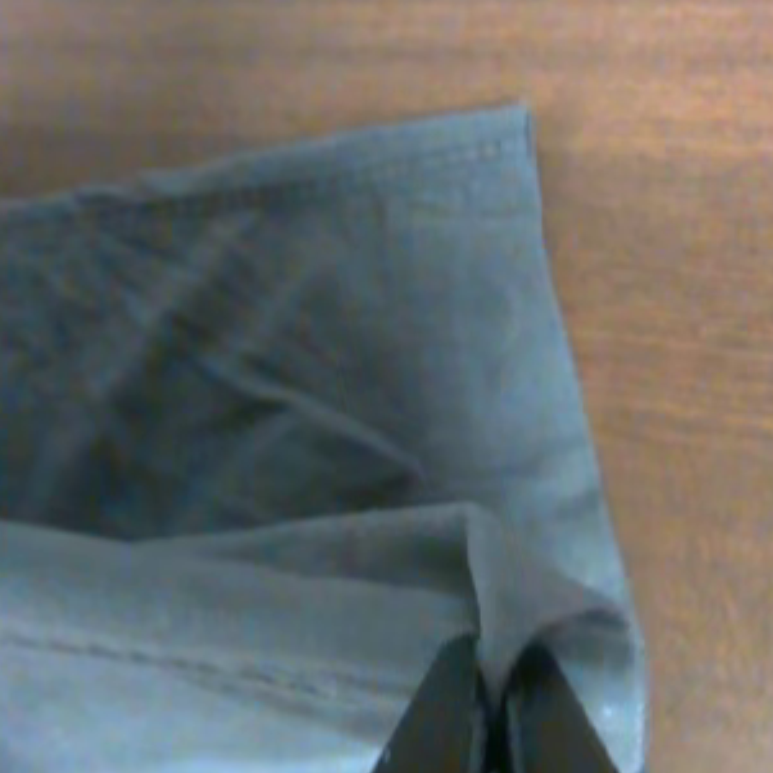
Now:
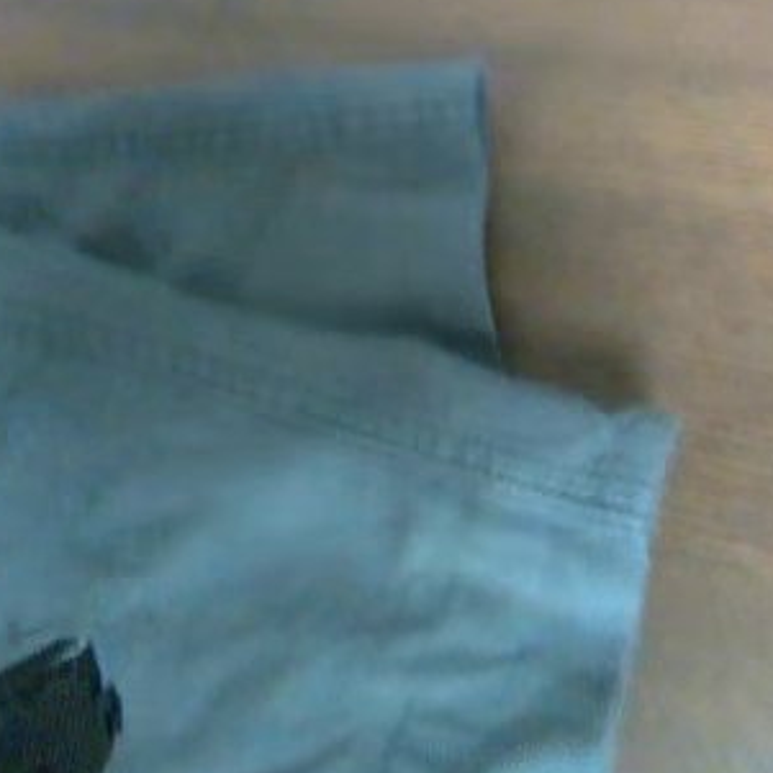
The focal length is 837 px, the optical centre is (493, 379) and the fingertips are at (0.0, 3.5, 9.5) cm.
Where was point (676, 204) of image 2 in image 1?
[694, 161]
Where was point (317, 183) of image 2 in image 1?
[405, 213]
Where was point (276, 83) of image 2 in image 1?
[362, 137]
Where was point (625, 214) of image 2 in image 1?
[654, 172]
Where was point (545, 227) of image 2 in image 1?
[592, 189]
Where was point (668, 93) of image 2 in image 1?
[681, 79]
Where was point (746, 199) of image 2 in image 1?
[748, 152]
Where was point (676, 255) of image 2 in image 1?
[696, 200]
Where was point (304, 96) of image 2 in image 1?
[386, 146]
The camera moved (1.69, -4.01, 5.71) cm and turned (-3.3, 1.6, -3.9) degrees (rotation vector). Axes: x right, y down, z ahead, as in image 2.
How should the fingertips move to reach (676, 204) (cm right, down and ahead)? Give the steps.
Match in image 1: (694, 161)
Lens distortion: small
With the camera's turn undone = (694, 161) rotated by (3.3, -1.6, 3.9) degrees = (689, 124)
Disparity in y = 124 - 204 = -80 px
Pixels from centre = 124 - 379 = -255 px
Depth = (focal length * move down - pixels from centre * move ahead) / disparity = (837 * (-4.01) - (-255) * 5.71) / (-80) = (-3356.37 - (-1456.05)) / (-80) = -1900.32 / (-80) = 23.8 cm
Right of the camera = (x - centre x) * depth / focal length = (676 - 493) * 23.8 / 837 = 5.2 cm
Down from the camera = (y - centre y) * depth / focal length = (204 - 379) * 23.8 / 837 = -5.0 cm
From the fingertips = (right, down, depth) - fingertips = (5.2, -5.0, 23.8) - (0.0, 3.5, 9.5) = (5.2, -8.5, 14.3) cm
Between the fingers? no
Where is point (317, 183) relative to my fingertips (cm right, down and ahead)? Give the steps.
Match in image 1: (405, 213)
Lens distortion: small
With the camera's turn undone = (405, 213) rotated by (3.3, -1.6, 3.9) degrees = (393, 155)
Disparity in x = 393 - 317 = 76 px
Pixels from centre = 393 - 493 = -100 px
Depth = (focal length * move right - pixels from centre * move ahead) / disparity = (837 * 1.69 - (-100) * 5.71) / 76 = (1414.53 - (-571)) / 76 = 1985.53 / 76 = 26.1 cm
Right of the camera = (x - centre x) * depth / focal length = (317 - 493) * 26.1 / 837 = -5.5 cm
Down from the camera = (y - centre y) * depth / focal length = (183 - 379) * 26.1 / 837 = -6.1 cm
From the fingertips = (right, down, depth) - fingertips = (-5.5, -6.1, 26.1) - (0.0, 3.5, 9.5) = (-5.5, -9.6, 16.6) cm
Between the fingers? no
